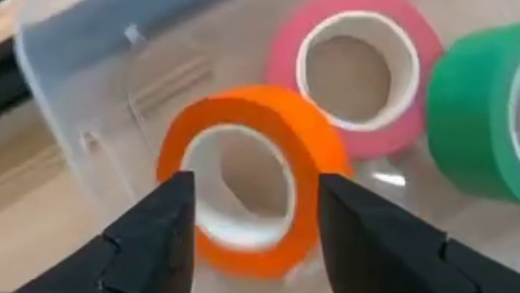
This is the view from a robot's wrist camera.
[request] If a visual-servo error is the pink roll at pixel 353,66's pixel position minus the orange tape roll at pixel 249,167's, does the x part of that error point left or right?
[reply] Right.
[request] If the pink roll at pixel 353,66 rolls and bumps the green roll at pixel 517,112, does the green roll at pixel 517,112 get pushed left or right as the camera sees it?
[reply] Right.
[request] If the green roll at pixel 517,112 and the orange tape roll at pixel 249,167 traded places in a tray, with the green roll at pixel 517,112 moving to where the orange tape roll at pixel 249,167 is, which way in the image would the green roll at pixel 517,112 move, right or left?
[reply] Left.
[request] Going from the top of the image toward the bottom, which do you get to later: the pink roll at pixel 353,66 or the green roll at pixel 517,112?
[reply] The green roll.
